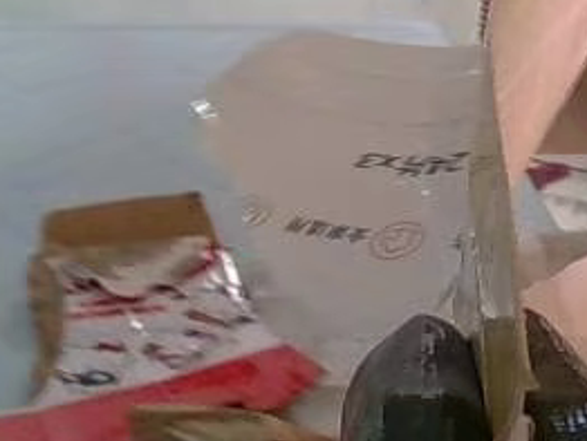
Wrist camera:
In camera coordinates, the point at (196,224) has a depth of 40.8 centimetres.
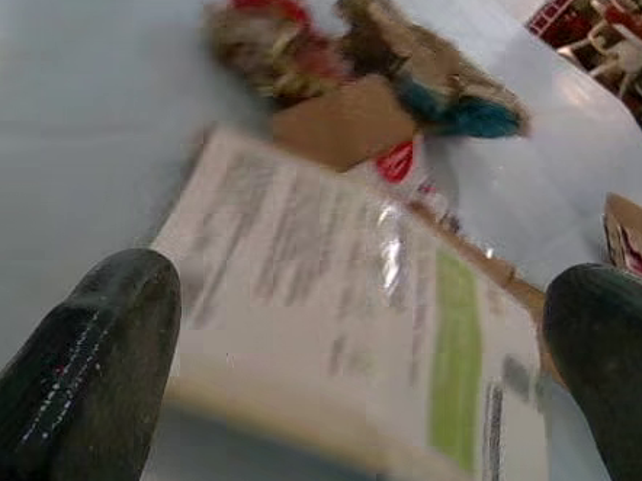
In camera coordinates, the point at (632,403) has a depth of 7.9 centimetres.
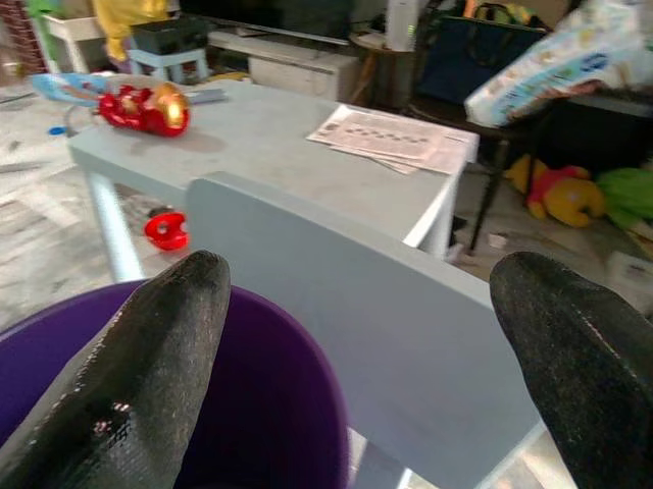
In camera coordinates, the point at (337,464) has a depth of 22.9 centimetres.
